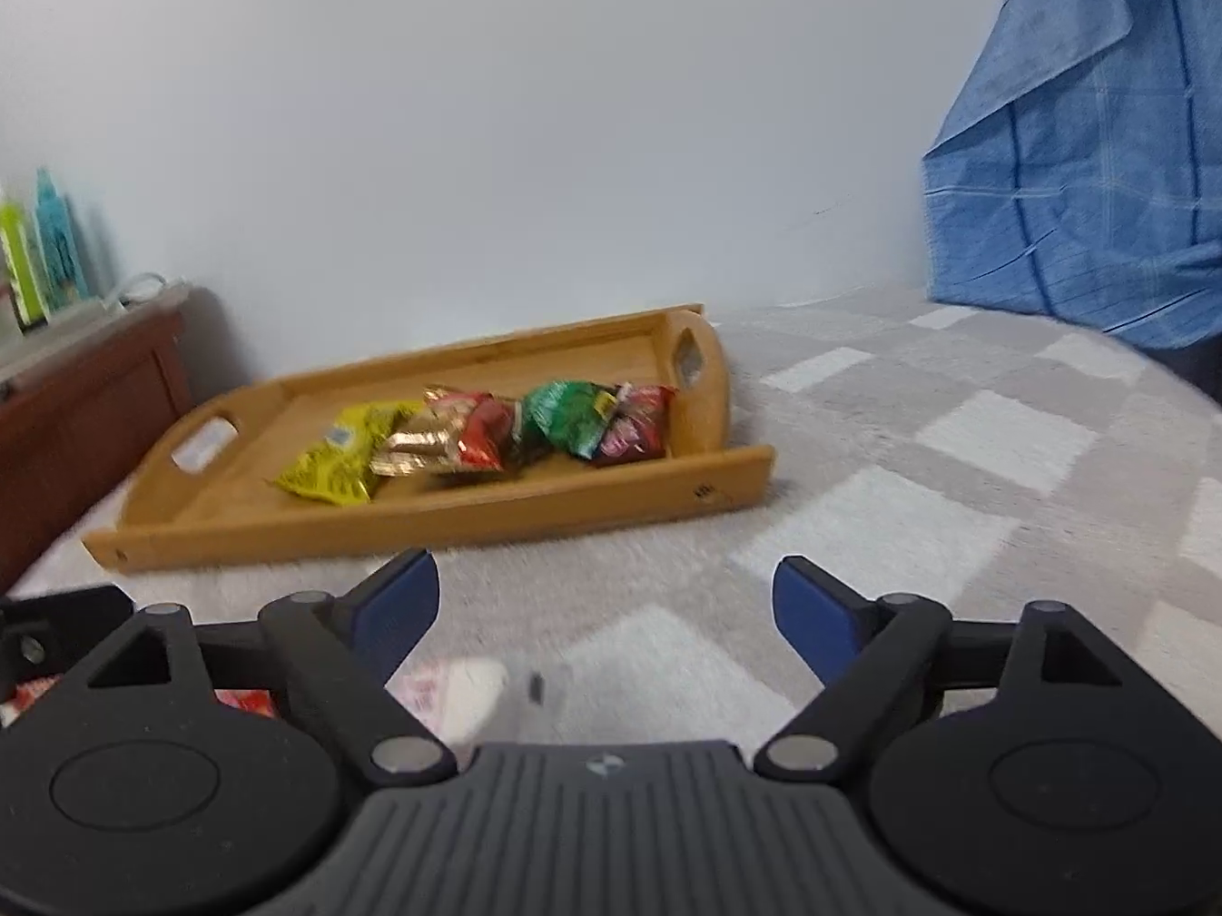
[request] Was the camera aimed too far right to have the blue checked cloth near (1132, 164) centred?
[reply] no
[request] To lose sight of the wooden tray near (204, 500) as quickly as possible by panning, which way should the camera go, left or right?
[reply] right
